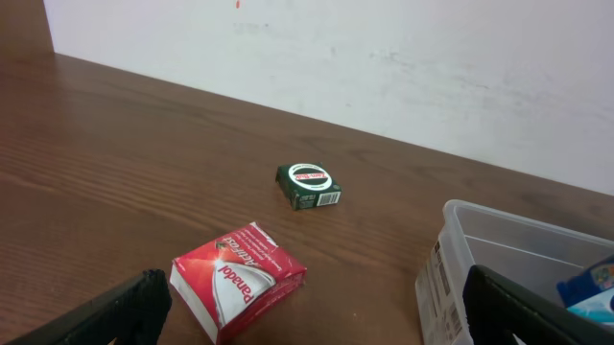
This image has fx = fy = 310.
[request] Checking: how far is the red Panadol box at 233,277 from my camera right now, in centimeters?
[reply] 23.8 cm
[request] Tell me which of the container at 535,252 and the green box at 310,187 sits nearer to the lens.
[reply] the container
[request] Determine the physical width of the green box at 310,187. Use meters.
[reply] 0.068 m
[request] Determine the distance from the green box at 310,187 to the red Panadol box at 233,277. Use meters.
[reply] 0.162 m
